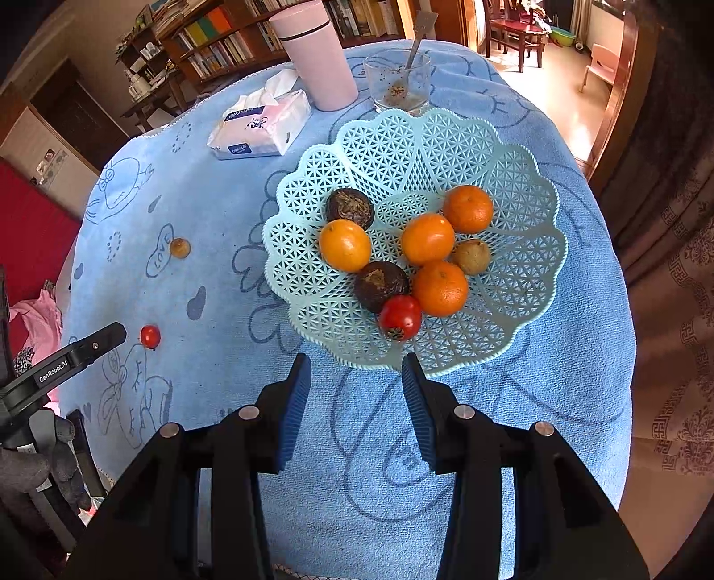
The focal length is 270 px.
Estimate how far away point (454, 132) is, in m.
0.20
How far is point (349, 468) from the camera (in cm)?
17.5
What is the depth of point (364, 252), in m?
0.20
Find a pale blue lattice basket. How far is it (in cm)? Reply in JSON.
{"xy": [512, 188], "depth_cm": 17.8}
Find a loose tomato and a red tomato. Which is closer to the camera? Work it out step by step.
Loose tomato: pixel (150, 336), depth: about 25.0 cm
Red tomato: pixel (400, 316), depth: about 16.5 cm
Compare the depths: 16.5 < 25.0
Closer: red tomato
